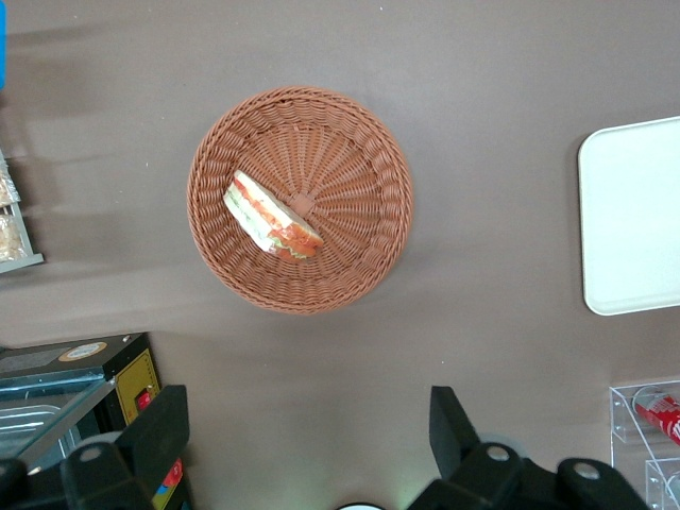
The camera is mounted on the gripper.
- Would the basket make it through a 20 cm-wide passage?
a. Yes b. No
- b
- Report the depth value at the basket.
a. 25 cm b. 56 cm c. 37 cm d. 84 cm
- b
